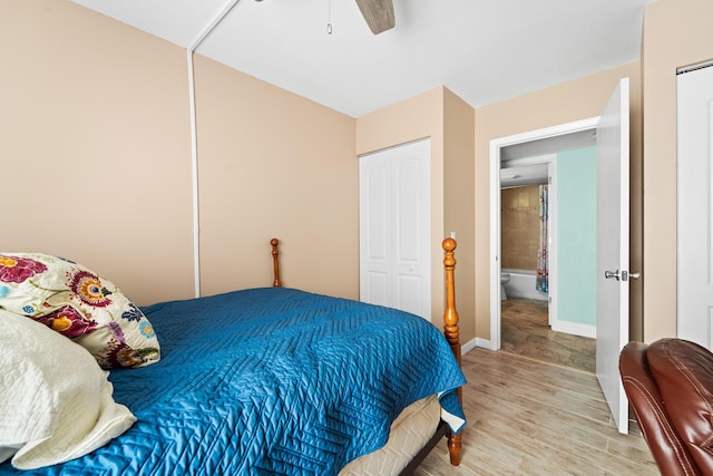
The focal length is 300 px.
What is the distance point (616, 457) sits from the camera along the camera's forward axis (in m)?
1.54

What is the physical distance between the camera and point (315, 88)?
8.92ft

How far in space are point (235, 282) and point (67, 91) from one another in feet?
4.95

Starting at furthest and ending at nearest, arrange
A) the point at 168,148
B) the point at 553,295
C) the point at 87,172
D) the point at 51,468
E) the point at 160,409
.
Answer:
the point at 553,295
the point at 168,148
the point at 87,172
the point at 160,409
the point at 51,468

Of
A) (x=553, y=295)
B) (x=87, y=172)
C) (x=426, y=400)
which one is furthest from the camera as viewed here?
(x=553, y=295)

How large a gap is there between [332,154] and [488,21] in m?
1.74

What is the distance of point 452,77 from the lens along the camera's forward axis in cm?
250

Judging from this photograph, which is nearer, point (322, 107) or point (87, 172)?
point (87, 172)

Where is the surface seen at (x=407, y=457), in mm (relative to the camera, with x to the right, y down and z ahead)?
(211, 915, 1241)

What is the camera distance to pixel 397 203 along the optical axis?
306cm

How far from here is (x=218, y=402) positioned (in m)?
0.75

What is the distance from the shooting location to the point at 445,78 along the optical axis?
8.28ft

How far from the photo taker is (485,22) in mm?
1866

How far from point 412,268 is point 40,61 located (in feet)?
9.46

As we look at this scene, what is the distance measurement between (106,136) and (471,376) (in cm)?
305

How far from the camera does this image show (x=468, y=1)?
1.70 meters

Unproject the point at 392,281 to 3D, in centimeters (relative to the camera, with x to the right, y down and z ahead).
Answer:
(38, 45, 311)

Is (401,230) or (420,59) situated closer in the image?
(420,59)

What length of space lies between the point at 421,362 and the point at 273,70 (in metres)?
2.41

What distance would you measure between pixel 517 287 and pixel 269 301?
5.03m

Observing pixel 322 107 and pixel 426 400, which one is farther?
pixel 322 107

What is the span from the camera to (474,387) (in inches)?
88.5

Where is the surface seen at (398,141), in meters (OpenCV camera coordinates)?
(0.42, -0.97, 2.97)
